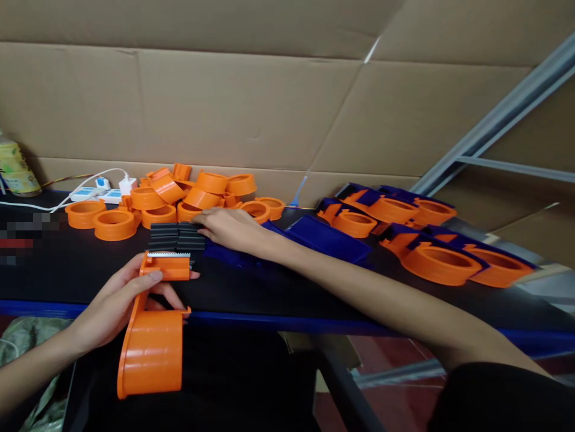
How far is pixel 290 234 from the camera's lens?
0.42 meters

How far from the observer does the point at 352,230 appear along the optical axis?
555mm

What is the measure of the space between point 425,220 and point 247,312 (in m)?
0.51

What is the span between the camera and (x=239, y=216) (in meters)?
0.29

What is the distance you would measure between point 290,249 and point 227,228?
92 millimetres

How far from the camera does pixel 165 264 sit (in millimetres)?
208

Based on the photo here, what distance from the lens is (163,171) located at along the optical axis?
0.40 meters

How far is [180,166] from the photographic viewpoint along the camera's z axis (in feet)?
1.35

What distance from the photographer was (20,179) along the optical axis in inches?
9.22

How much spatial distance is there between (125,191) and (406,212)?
63.8 cm

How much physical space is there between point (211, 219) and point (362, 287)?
0.692ft

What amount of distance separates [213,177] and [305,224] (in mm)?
229

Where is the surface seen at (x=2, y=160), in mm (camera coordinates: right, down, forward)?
(-569, -157, 195)

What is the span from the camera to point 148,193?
0.32 metres

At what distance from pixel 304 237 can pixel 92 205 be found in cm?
43.0

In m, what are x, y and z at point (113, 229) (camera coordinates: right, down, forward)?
(-0.304, 0.035, 0.265)

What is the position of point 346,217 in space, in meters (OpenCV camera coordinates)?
(0.128, 0.003, 0.570)

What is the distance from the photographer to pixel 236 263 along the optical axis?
31.8 centimetres
